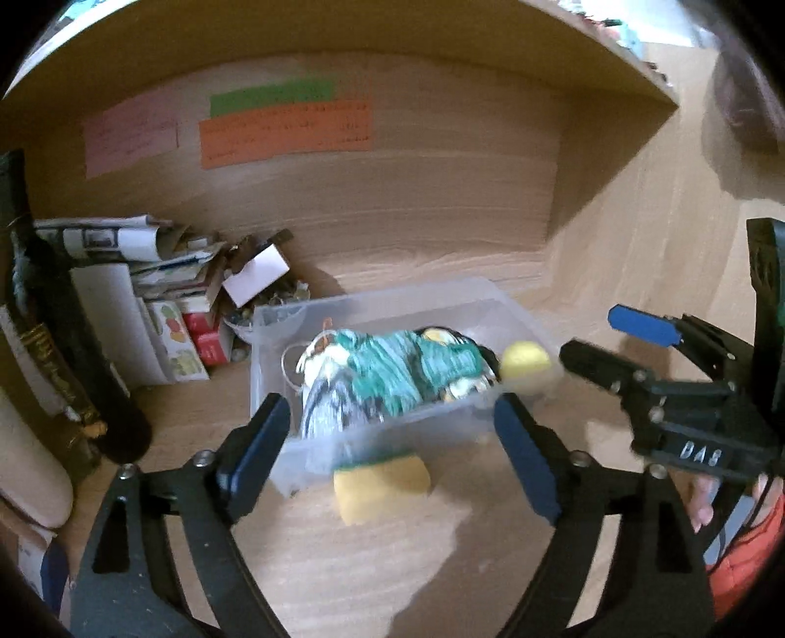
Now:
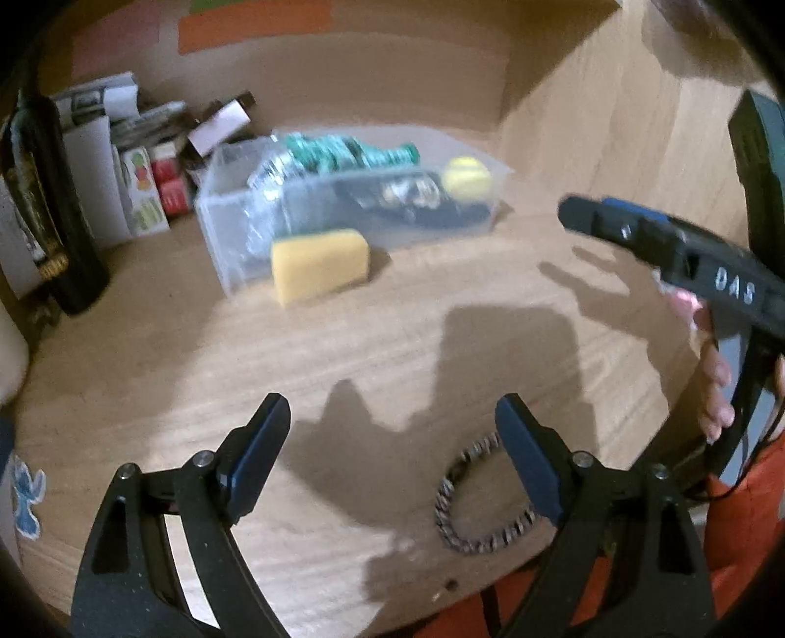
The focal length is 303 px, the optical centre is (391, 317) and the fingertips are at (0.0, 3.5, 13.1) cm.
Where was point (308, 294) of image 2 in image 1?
[372, 515]
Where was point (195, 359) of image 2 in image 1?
[264, 565]
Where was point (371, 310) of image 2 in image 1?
[431, 528]
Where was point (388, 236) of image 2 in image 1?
[445, 436]
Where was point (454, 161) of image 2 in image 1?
[512, 347]
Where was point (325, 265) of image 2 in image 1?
[387, 492]
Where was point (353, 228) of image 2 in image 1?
[415, 452]
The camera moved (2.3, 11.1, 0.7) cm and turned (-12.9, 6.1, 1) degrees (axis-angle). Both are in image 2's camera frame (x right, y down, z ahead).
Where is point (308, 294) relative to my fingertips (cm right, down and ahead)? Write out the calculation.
Match in image 1: (372, 515)
Lens distortion: too large to triangulate
Depth by eye ≈ 19.5 cm
Right of the camera ≈ -5.5 cm
Down from the camera ≈ -1.5 cm
Offset = (right, down, depth) - fingertips = (-5.5, -1.5, 19.5) - (0.0, 3.5, 13.1) = (-5.5, -5.0, 6.4) cm
Would the fingertips close on that exact spot? no
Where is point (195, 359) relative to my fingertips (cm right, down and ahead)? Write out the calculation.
Match in image 1: (264, 565)
Lens distortion: too large to triangulate
Depth by eye ≈ 16.0 cm
Right of the camera ≈ -12.4 cm
Down from the camera ≈ 2.7 cm
Offset = (right, down, depth) - fingertips = (-12.4, 2.7, 16.0) - (0.0, 3.5, 13.1) = (-12.4, -0.8, 2.9) cm
Would the fingertips close on that exact spot? no
